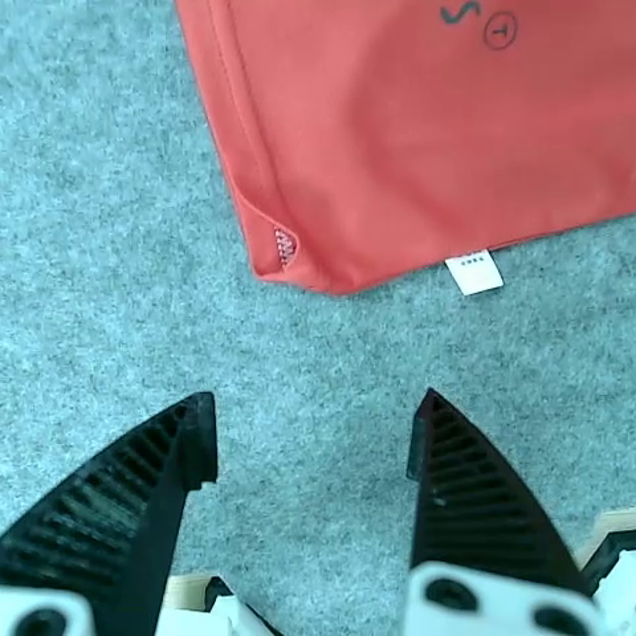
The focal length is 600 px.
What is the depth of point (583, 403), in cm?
23.6
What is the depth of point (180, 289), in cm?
22.3
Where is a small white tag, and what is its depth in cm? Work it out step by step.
Location: (473, 273)
Edge pixels: (453, 278), (497, 267)
Size in pixels = √((497 - 453)² + (278 - 267)²) = 45 px
Real size ≈ 1.6 cm
Distance = focal length · real size / size in pixels = 600 · 1.6 / 45 = 21.3 cm
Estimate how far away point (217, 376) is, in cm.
23.2
